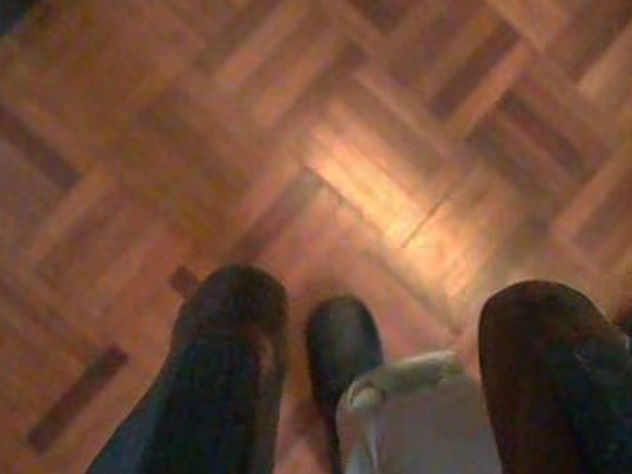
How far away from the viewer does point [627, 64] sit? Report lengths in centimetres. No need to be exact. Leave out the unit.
68
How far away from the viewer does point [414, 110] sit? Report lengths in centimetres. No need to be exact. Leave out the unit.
67
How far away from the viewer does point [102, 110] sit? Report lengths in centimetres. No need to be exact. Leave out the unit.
67
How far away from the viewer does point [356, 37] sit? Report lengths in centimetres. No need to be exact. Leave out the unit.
68
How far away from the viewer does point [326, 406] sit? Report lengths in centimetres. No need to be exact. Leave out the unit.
61
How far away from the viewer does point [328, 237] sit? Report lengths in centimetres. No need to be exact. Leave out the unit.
66
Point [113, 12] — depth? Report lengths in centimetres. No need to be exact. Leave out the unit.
67
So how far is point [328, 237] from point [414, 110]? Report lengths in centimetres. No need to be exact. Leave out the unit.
15
